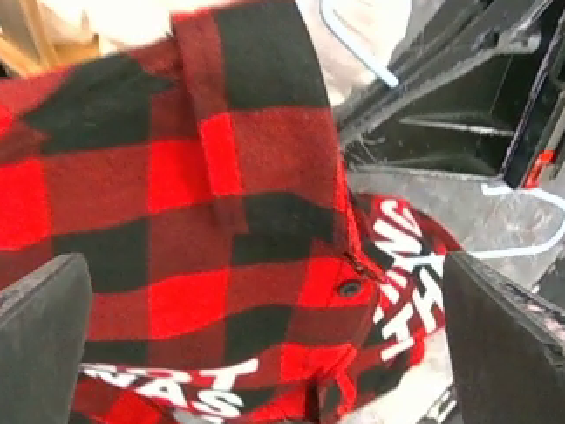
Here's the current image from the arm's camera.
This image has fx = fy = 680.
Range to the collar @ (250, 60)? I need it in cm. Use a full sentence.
The picture puts the collar @ (250, 60) at a depth of 22.6 cm.

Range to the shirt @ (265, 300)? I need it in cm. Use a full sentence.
The picture puts the shirt @ (265, 300) at a depth of 31.9 cm.

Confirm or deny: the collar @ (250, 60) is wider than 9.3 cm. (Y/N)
N

